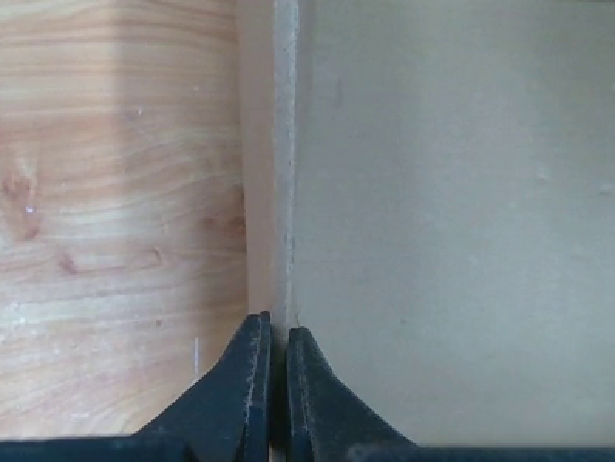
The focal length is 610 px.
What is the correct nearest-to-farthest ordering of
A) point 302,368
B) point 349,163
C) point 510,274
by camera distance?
1. point 302,368
2. point 349,163
3. point 510,274

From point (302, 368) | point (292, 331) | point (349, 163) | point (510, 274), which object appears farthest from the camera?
point (510, 274)

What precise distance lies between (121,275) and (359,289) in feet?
0.322

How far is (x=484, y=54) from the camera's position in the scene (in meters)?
0.238

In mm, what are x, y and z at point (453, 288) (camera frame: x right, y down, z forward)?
(57, 22, 237)

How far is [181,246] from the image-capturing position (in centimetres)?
25.0

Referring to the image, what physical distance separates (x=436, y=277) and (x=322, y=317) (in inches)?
1.90

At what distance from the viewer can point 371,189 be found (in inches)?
8.88

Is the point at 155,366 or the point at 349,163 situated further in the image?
the point at 155,366

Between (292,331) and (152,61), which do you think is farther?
(152,61)

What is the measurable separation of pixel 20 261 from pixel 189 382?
8.4 centimetres

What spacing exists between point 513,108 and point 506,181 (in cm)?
2.9

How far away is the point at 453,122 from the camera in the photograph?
234 millimetres

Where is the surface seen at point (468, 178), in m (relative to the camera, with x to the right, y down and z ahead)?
(0.062, -0.020, 0.237)

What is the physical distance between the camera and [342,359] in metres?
0.224

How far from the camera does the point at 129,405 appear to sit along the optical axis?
245mm

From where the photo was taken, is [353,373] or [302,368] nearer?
[302,368]

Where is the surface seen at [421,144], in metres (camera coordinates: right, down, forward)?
(0.042, -0.032, 0.231)

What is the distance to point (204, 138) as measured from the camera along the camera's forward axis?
0.253m

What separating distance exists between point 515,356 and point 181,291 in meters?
0.139

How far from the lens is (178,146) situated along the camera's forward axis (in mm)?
251

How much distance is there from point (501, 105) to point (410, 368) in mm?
108

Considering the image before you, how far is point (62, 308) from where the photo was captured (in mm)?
240
